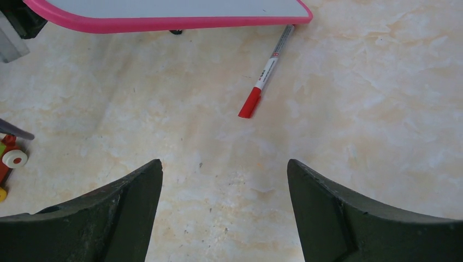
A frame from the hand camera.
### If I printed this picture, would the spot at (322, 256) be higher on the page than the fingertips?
No.

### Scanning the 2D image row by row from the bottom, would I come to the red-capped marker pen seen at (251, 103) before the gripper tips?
No.

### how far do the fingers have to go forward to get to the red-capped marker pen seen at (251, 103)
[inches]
5.3 in in the pointing direction.

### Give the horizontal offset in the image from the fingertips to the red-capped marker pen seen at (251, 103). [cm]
Just about 2.8 cm right.

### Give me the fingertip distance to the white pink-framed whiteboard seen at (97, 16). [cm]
Approximately 10.7 cm.

